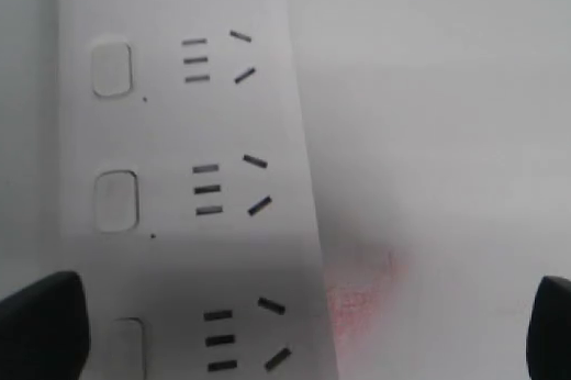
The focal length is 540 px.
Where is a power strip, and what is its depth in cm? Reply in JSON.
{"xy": [238, 279], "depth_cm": 15.2}
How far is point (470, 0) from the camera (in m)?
0.214
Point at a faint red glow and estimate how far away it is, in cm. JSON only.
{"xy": [358, 294], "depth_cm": 18.2}
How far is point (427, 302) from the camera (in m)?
0.183
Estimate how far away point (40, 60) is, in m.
0.200
